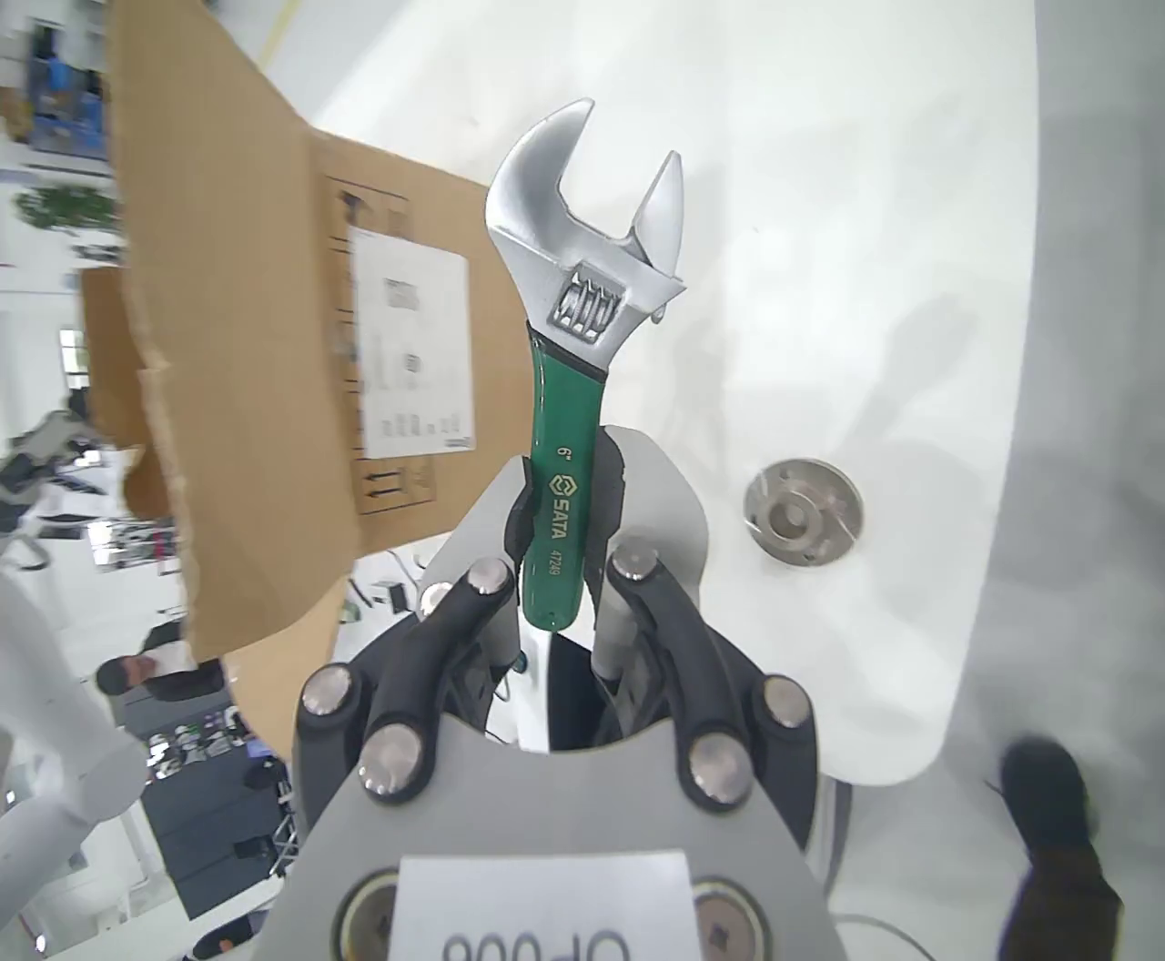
The real width of the round metal flange at x=801, y=511 is roughly 5.8 centimetres.
From where the picture was taken, the round metal flange at x=801, y=511 is about 20.5 centimetres away.
Judging by eye, the green-handled steel adjustable wrench at x=584, y=271 is 10.4 centimetres from the camera.
